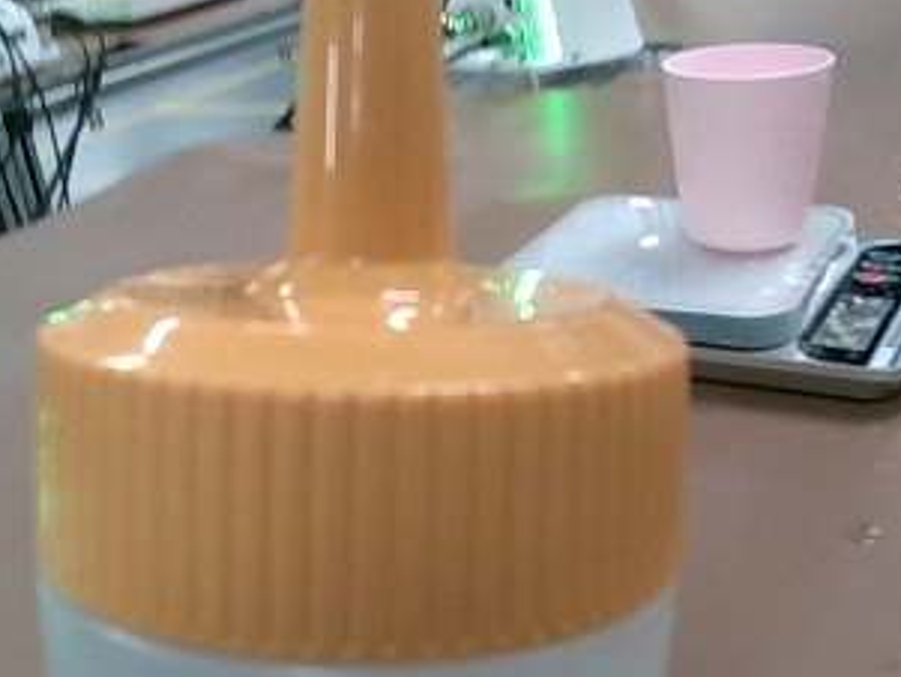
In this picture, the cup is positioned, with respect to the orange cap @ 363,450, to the right.
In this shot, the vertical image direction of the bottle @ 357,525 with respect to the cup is down.
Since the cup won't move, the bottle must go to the right in the image to meet it.
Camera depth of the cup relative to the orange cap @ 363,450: farther.
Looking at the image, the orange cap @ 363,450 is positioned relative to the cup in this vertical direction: down.
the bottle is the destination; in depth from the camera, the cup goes closer
